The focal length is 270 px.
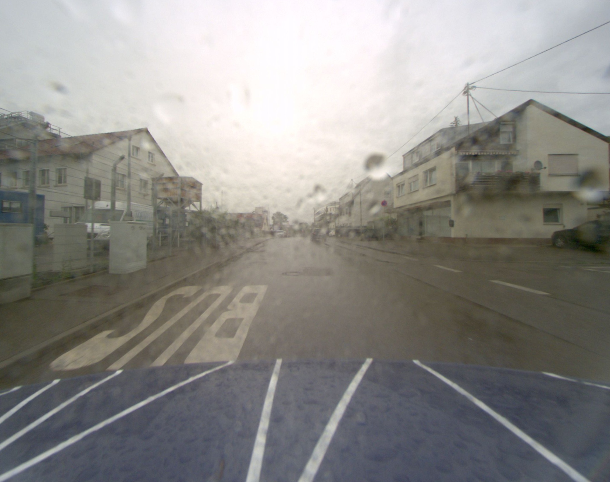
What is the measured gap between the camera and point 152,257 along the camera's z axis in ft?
32.5

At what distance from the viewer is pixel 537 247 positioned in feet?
61.6

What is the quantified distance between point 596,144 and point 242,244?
81.6 ft

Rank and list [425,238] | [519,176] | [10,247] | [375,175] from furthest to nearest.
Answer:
[375,175]
[425,238]
[519,176]
[10,247]

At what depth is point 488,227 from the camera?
19595mm

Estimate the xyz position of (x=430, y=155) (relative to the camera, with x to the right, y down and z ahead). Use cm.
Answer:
(1035, -722, 2318)

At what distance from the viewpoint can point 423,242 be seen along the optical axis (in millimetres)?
23002

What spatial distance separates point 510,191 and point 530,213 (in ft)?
11.1

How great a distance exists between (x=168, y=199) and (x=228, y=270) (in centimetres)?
1178

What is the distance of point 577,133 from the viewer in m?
18.6

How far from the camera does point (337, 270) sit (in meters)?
10.2

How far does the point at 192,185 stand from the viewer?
19797mm

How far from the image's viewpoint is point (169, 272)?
844cm

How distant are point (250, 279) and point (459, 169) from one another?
21971mm

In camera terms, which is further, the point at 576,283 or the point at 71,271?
the point at 576,283

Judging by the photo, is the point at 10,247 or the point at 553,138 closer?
the point at 10,247

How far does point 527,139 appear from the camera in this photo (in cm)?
1861

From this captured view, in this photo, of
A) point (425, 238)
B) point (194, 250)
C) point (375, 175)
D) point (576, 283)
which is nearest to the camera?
point (576, 283)

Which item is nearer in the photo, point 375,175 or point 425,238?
point 425,238

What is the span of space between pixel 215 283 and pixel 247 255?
7.47 m

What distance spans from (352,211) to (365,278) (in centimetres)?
4251

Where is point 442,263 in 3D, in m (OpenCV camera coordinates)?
(6.17, 0.99, 12.95)

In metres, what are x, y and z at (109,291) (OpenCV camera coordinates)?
(-4.73, 1.22, 6.06)
